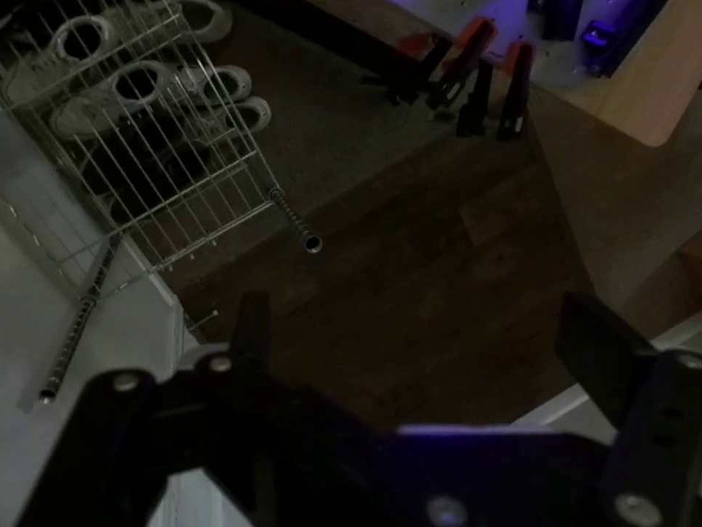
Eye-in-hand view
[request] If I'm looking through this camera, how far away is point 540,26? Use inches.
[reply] 24.3
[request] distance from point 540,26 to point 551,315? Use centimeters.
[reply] 157.8
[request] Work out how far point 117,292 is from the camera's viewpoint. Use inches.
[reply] 46.1
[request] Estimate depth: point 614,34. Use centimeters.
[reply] 62.2
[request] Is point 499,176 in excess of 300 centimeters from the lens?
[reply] no
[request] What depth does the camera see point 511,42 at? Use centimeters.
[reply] 61.7
